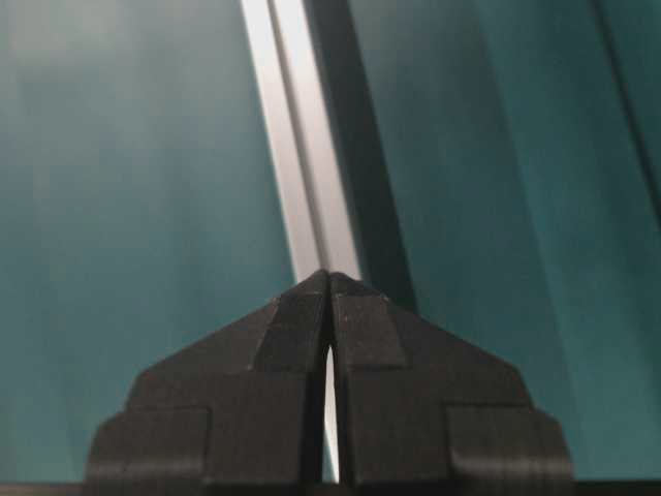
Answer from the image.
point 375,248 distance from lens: 14 in
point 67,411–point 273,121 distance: 7 in
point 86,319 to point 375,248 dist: 6 in
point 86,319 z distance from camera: 14 in
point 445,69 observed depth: 14 in
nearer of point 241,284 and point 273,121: point 273,121
